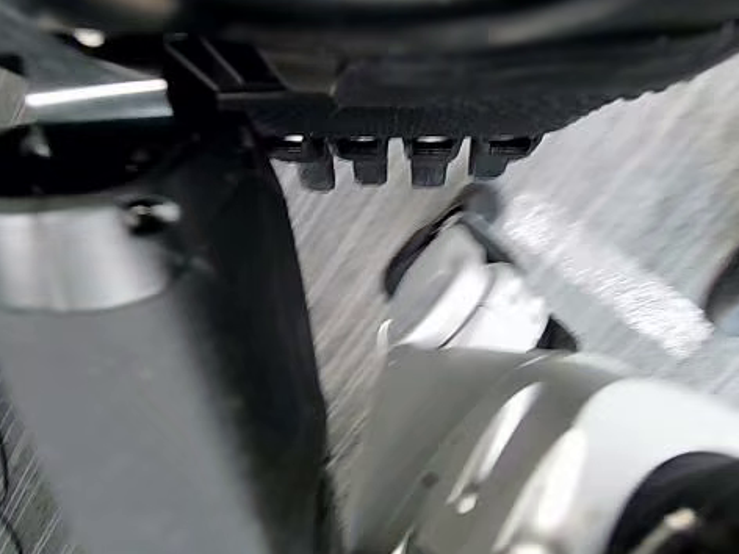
1. Report the point-to-point distance between the surface at (177, 351) and the surface at (719, 550). Measure in m. Leave out the unit.
0.076
2. Measure the surface at (495, 212) to the surface at (265, 161), straight line. Measure in m. Leave out the unit.
0.529
3. camera to the surface at (202, 409) distance pls
Measure in m. Leave out the unit.
0.055
